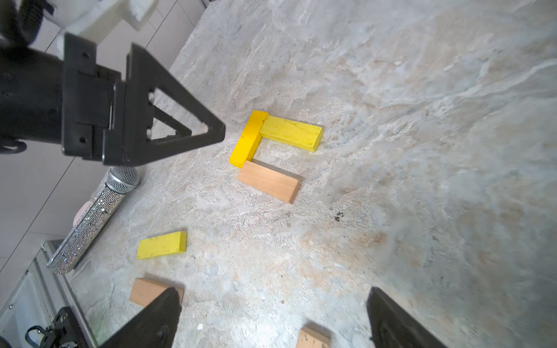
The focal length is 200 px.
Along the line the hand is pointing, how far ahead of the fingertips does the yellow block located at <298, 134> lie? (in centimeters) A rough figure will do. 21 centimetres.
Along the line the hand is pointing, how far ahead of the fingertips does the silver mic lie? (in centimeters) A rough figure will do. 27 centimetres.
Along the line the hand is pointing, how far ahead of the fingertips does the yellow bar located at <250, 138> lie? (in centimeters) A rough figure will do. 24 centimetres.
need to line up on the yellow block located at <298, 134>, how much each way
(in centimeters) A rough figure will do. 4 centimetres right and 2 centimetres up.
Lateral shift needed to align the end effector with the silver mic? (in centimeters) A rough figure will do. 28 centimetres left.
